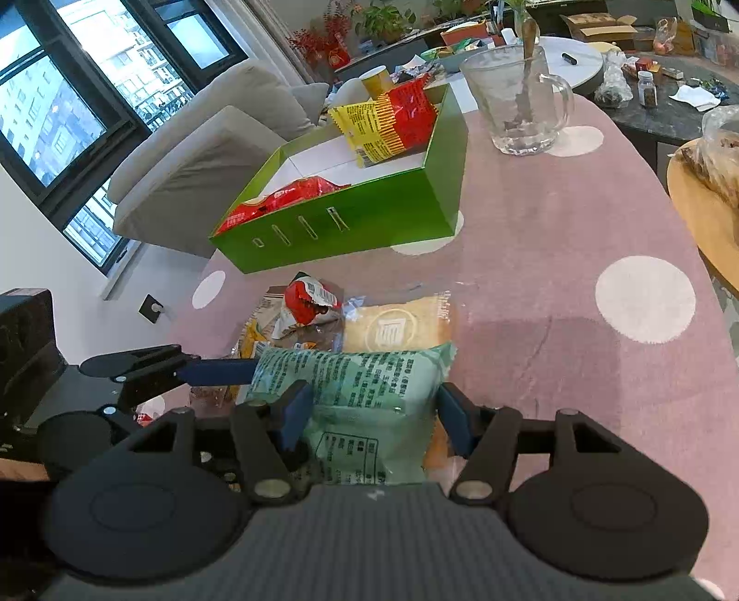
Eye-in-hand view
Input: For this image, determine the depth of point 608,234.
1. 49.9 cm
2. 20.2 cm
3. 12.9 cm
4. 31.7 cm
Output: 2
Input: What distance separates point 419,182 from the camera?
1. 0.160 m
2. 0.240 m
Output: 2
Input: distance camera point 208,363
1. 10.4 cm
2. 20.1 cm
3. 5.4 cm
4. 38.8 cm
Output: 2
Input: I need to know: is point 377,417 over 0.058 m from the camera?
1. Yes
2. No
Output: 1
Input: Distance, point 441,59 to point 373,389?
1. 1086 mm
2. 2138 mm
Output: 1
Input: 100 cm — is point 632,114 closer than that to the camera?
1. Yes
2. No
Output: 1
